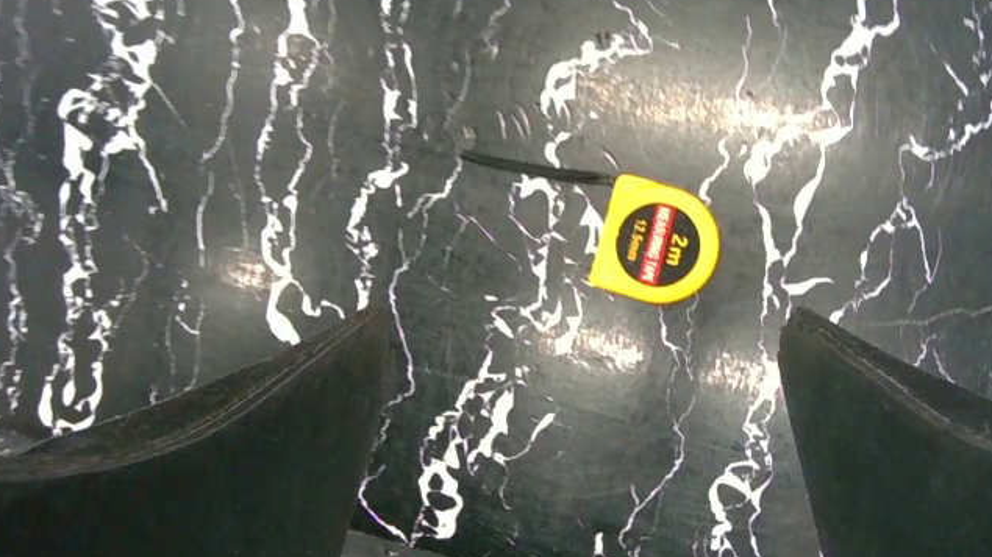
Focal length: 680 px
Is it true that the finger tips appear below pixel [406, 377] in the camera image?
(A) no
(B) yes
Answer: (A) no
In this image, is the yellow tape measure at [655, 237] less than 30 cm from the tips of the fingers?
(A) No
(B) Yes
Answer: (B) Yes
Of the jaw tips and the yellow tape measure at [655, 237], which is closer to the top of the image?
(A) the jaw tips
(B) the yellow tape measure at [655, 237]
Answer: (B) the yellow tape measure at [655, 237]
